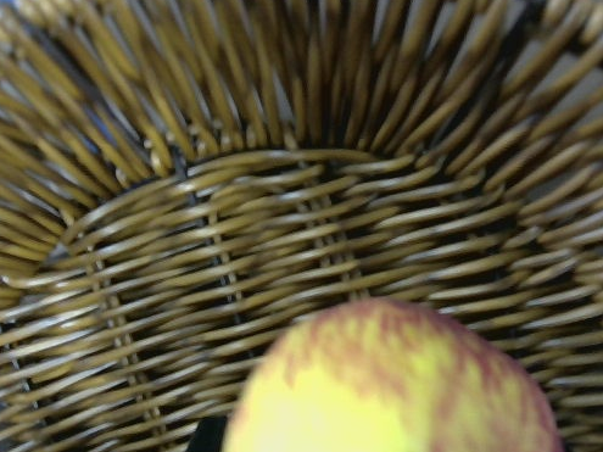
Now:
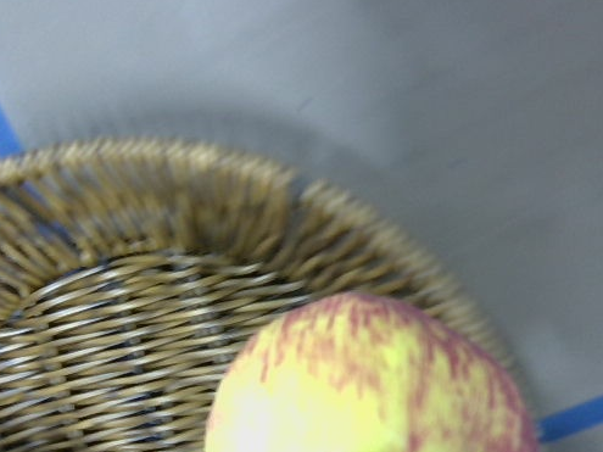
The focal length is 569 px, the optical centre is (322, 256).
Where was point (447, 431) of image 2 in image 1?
moved
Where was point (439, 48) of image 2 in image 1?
out of view
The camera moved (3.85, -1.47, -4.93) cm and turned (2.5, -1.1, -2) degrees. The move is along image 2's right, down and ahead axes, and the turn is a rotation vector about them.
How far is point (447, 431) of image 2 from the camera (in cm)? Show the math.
Match in image 1: it moved, so can't triangulate
Estimated depth ≈ 10.3 cm
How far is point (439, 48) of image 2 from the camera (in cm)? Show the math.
Match in image 1: out of view, so can't triangulate
Estimated depth ≈ 18.4 cm
